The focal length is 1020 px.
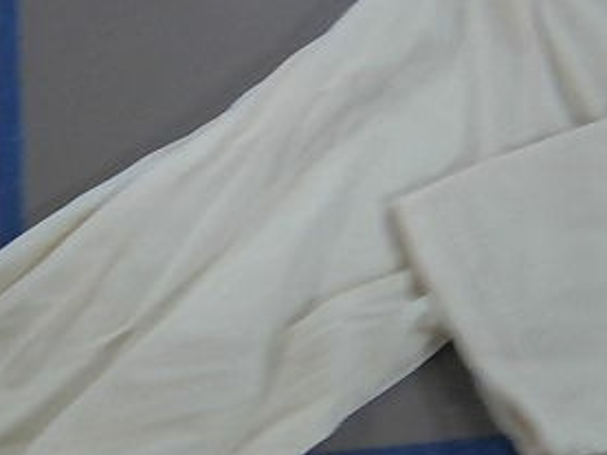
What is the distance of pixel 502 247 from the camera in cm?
37.2

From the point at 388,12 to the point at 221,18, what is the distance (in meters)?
0.068

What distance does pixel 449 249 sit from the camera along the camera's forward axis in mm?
362

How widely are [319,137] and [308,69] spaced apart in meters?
0.037

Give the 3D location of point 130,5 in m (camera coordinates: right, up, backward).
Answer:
(-0.064, 0.083, -0.376)

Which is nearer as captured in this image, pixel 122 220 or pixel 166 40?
pixel 122 220

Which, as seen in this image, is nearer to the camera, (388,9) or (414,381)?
(414,381)

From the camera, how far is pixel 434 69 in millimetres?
403

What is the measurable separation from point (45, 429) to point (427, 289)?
0.442ft

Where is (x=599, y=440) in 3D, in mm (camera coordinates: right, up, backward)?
(99, -72, -362)

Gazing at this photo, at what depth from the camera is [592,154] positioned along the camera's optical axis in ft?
1.307

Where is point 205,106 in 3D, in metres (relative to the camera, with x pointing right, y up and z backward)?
(-0.035, 0.044, -0.369)

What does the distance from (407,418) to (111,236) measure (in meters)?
0.120

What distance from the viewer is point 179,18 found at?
0.378 m

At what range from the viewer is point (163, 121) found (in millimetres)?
365

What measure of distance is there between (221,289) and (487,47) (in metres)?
0.153

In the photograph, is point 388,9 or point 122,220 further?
point 388,9

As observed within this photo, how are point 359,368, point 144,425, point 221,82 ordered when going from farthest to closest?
1. point 221,82
2. point 359,368
3. point 144,425

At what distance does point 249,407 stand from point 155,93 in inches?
4.71

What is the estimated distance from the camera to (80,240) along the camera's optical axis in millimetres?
334

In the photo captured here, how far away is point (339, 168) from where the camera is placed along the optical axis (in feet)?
1.219

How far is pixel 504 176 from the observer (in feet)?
1.273

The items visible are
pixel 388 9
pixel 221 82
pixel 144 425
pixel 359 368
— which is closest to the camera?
pixel 144 425
